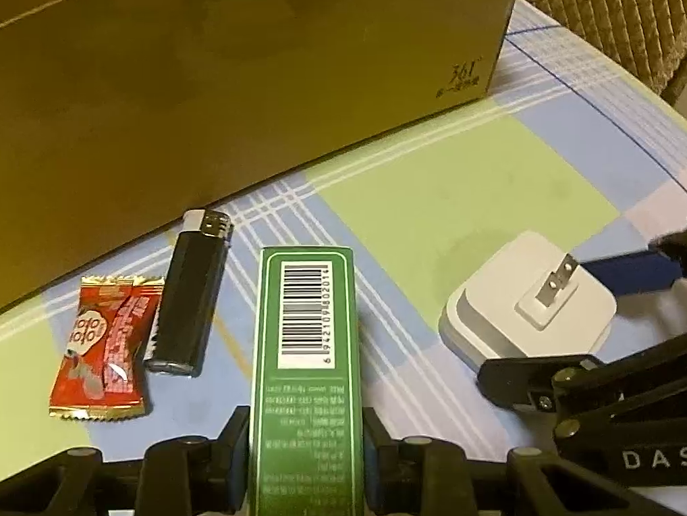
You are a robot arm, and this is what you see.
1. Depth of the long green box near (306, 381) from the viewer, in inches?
Roughly 5.3 in.
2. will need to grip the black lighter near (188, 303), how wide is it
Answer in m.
Roughly 0.024 m.
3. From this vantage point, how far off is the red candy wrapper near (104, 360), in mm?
Roughly 186 mm.
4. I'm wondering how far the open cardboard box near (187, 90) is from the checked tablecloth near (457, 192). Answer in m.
Roughly 0.148 m.
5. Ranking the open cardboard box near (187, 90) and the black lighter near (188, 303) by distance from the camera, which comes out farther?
The black lighter.
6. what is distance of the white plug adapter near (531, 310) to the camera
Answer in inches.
Roughly 6.9 in.
